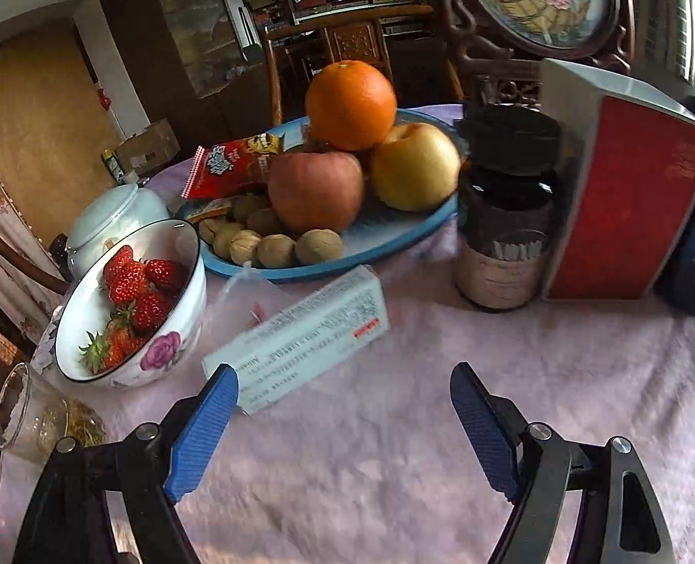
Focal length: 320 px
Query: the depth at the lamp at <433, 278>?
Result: lamp not visible
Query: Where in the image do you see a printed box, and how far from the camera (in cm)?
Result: <303, 335>, 15.7 centimeters
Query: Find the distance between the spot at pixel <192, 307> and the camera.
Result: 18.3 centimeters
